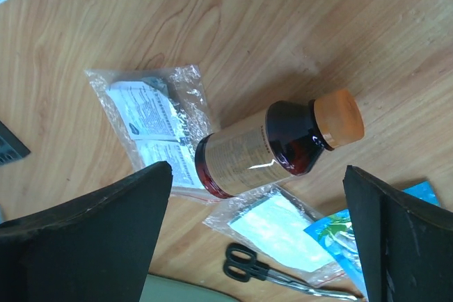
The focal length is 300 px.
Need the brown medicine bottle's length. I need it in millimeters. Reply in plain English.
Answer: I'd say 102 mm.
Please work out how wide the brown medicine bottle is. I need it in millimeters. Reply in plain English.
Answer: Best guess: 39 mm.
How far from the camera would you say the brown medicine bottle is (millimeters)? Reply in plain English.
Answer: 159 mm or so.
